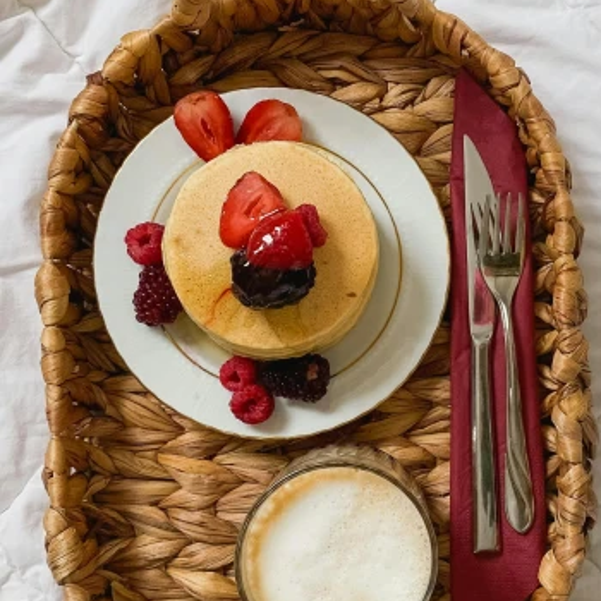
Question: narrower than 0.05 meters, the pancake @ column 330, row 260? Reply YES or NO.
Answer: NO

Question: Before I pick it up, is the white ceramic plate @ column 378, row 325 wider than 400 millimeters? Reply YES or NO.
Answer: NO

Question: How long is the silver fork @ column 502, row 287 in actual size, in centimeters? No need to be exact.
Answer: A ruler laid along the silver fork @ column 502, row 287 would read about 18 centimeters.

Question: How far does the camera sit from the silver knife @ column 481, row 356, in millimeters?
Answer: The silver knife @ column 481, row 356 appears at a camera distance of 895 millimeters.

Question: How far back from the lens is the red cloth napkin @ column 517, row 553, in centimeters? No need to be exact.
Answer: The estimated depth of the red cloth napkin @ column 517, row 553 from the camera is 89 centimeters.

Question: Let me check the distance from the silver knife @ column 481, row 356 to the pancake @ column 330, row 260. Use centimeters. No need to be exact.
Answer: Between the silver knife @ column 481, row 356 and the pancake @ column 330, row 260, the distance is 10 centimeters.

